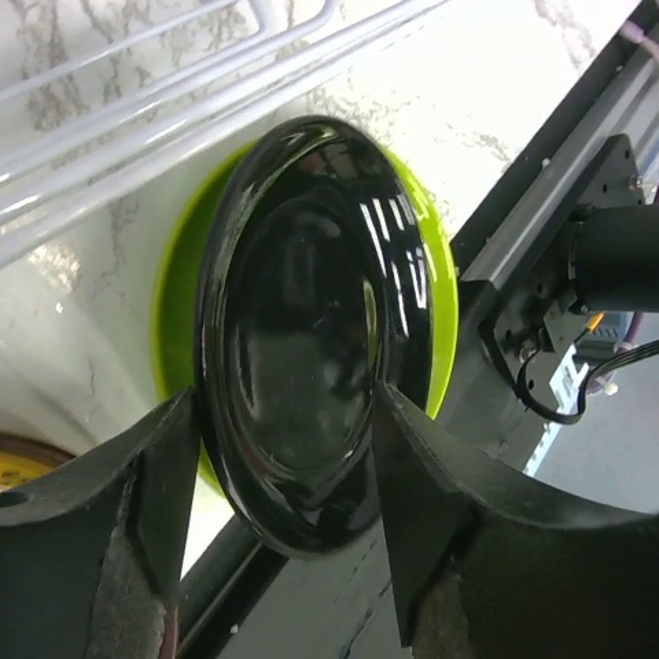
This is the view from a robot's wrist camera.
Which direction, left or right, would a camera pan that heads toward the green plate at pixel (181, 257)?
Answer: left
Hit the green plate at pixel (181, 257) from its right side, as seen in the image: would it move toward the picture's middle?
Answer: no
